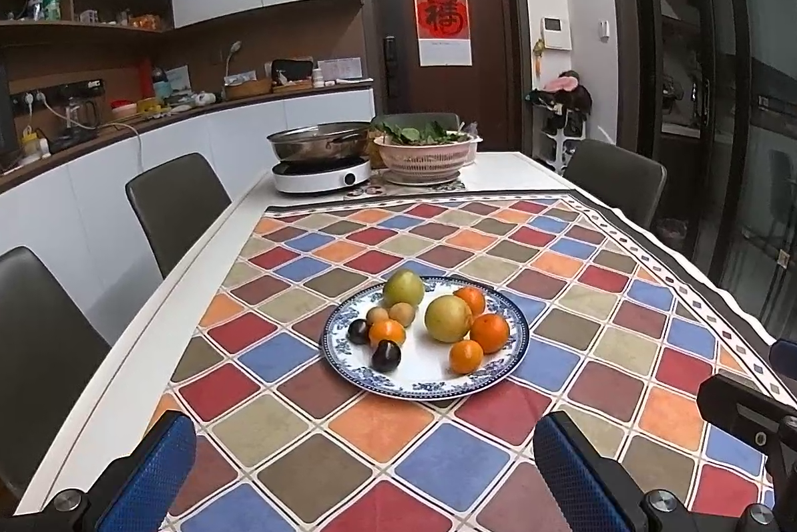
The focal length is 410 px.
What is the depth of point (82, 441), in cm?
33.2
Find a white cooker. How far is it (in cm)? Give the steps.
Position in the image: (322, 174)
Edge pixels: (273, 179), (370, 172)
Apparent size = sqrt((370 - 273)**2 + (179 - 172)**2) = 97 px
Physical size ~ 23.8 cm
Distance from the camera = focal length * physical size / apparent size = 410 * 23.8 / 97 = 100.6 cm
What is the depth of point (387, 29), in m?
2.131
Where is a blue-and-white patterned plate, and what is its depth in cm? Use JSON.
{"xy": [510, 361], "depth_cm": 37.5}
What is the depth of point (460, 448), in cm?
31.0
